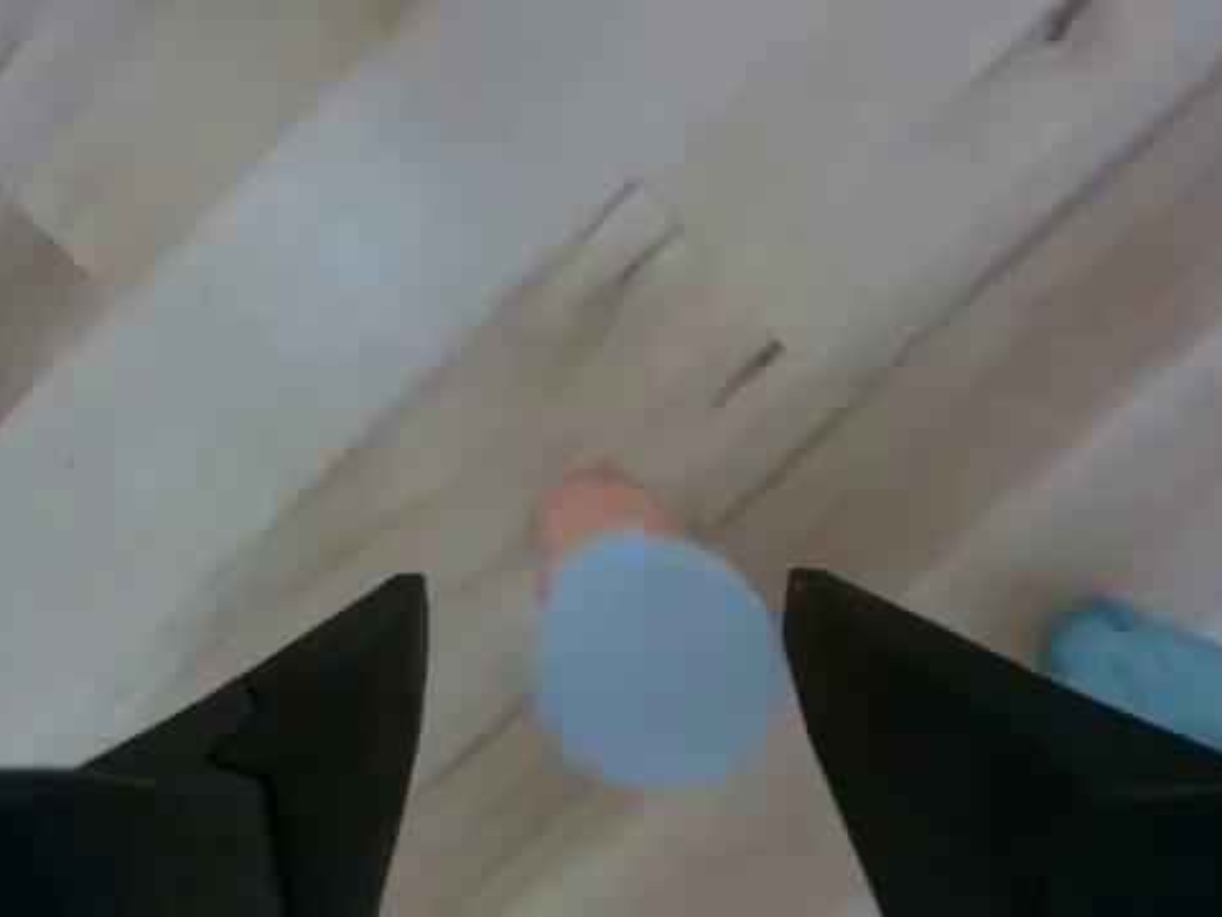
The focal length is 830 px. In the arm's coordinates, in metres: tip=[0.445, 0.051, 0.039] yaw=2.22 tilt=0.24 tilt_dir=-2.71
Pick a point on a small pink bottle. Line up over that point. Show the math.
Small pink bottle: at (647, 640)
Spot straight below the gripper: (606, 610)
Gap right in the picture ≈ 0.001 m
Gap up in the picture ≈ 0.003 m
Picture right, in the arm's axes = (cos(yaw), sin(yaw)) = (cos(2.22), sin(2.22)) = (-0.605, 0.797)
Picture up, in the arm's axes = (-sin(yaw), cos(yaw)) = (-0.797, -0.605)
Move = gap right × picture right + gap up × picture up = 0.001 × (-0.605, 0.797) + 0.003 × (-0.797, -0.605) = (-0.003, -0.001) m
Goal = tip + move = (0.445, 0.051) + (-0.003, -0.001) = (0.442, 0.050) m
Distance to move = √((-0.003)² + (-0.001)²) = 0.003 m
Lined up to begin with (within 0.02 m)? 0.003 < 0.02, so yes
